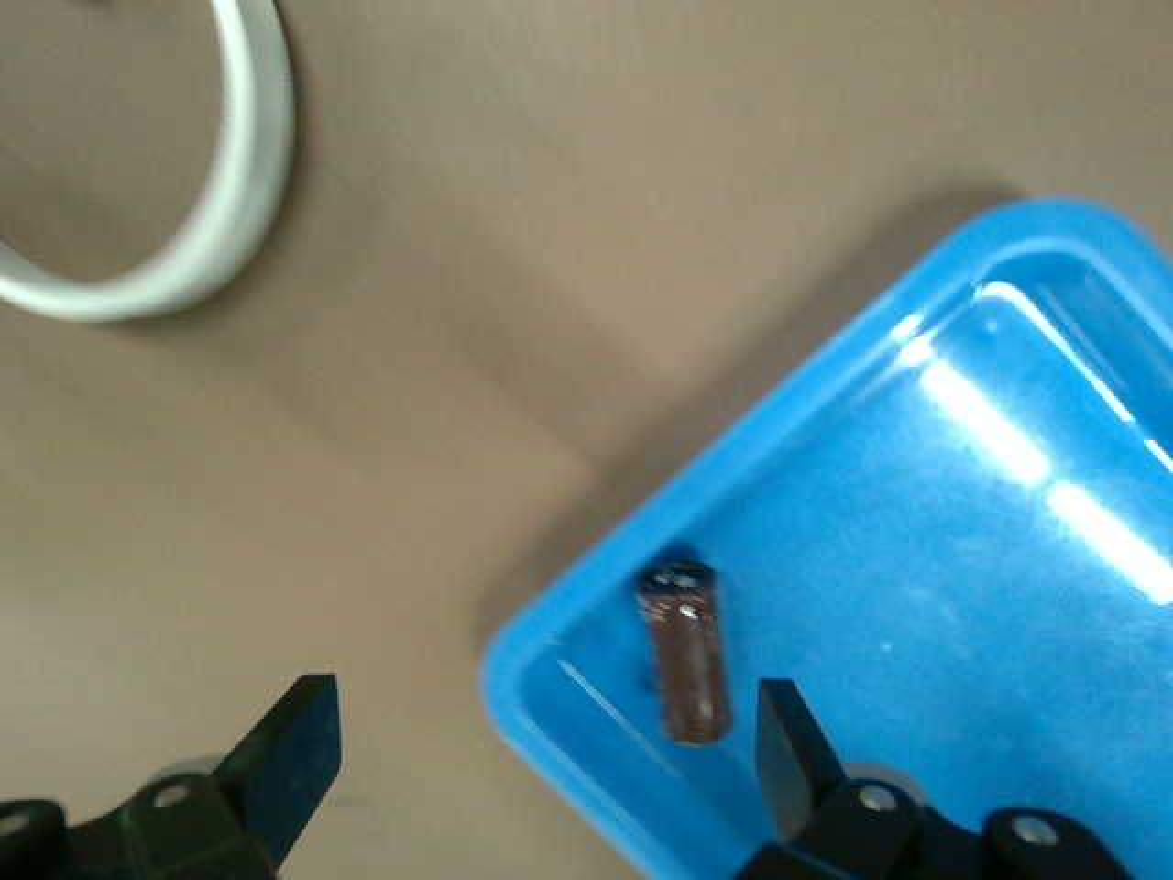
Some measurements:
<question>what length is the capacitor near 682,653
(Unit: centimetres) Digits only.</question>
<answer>6.7</answer>
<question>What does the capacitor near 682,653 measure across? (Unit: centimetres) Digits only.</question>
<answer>2.4</answer>
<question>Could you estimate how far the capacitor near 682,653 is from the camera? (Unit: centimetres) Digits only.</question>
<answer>25.1</answer>
